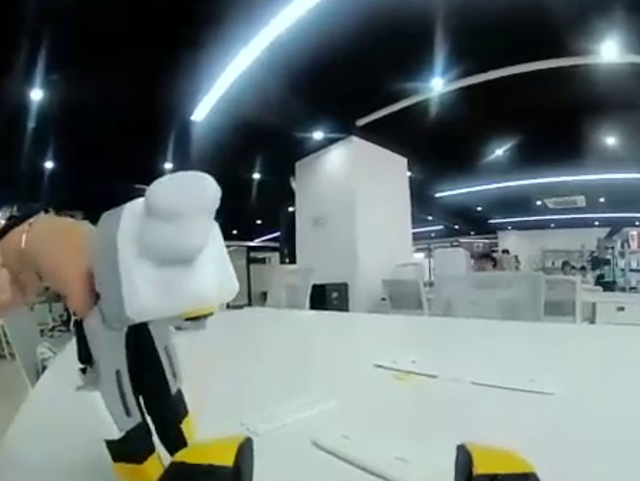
- Please estimate how far the surface at (418, 78) lies from the surface at (389, 85).
[A] 0.53 meters
[B] 0.28 meters
- [B]
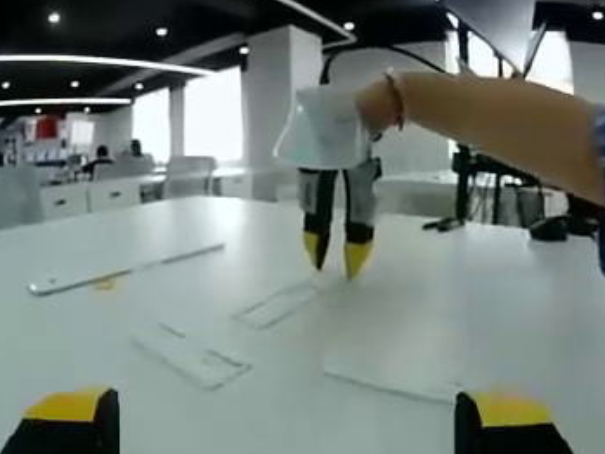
- Please estimate how far the surface at (427, 163) lies from the surface at (97, 104).
[A] 5.47 meters
[B] 15.26 meters
[C] 9.13 meters
- [A]
